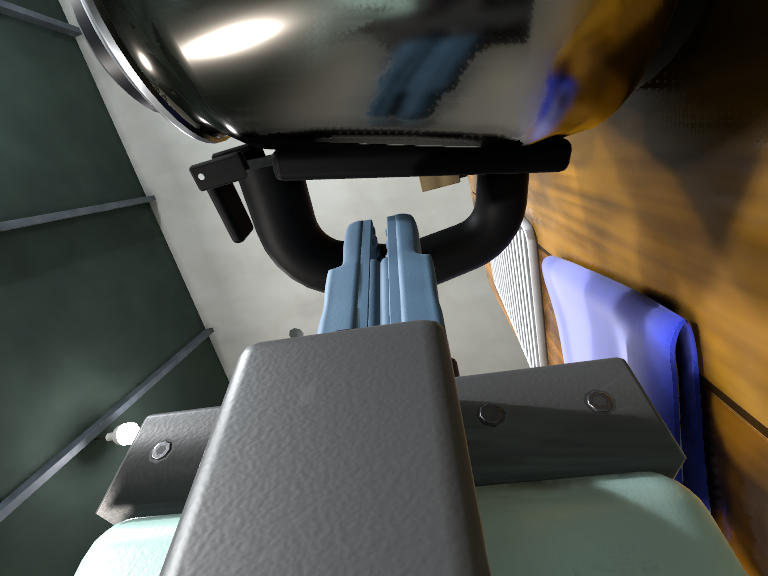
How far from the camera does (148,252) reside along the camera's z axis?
3.04m

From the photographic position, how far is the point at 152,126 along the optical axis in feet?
9.72

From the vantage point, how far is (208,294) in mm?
3401

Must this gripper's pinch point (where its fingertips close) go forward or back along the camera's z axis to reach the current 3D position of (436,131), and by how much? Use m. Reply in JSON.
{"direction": "back", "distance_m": 0.032}

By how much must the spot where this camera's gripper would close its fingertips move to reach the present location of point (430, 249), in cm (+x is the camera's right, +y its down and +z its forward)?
(2.1, -0.2, 2.6)

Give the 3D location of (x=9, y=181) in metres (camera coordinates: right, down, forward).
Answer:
(-2.053, -0.584, 2.143)

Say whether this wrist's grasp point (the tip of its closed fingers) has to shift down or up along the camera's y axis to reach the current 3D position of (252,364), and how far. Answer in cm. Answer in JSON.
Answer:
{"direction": "down", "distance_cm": 2.7}

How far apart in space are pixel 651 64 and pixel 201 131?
153mm

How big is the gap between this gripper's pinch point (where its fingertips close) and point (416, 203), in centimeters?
291.2

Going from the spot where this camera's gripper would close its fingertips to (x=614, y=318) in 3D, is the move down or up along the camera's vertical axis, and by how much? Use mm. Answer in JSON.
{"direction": "down", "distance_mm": 30}

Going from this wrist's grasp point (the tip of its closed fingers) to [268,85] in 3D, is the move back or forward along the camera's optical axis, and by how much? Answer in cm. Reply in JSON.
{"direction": "back", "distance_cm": 4.4}

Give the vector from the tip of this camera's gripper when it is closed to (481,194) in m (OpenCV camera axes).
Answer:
(0.042, -0.025, 0.015)

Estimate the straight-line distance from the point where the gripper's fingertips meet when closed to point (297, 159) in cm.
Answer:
5.0

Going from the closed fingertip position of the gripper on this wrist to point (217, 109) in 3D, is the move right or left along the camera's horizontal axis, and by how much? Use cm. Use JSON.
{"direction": "left", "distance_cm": 5.4}

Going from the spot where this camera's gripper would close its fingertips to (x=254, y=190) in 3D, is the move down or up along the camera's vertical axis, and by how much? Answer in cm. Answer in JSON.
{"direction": "up", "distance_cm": 2.5}

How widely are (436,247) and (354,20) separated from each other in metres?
0.10

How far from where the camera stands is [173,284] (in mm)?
3236

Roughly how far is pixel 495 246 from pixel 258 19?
0.12 metres

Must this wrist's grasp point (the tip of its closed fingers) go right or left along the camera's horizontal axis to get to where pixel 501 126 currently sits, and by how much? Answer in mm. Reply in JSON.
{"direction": "right", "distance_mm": 35}

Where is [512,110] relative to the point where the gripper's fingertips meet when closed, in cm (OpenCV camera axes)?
(3.6, -3.4, -4.6)
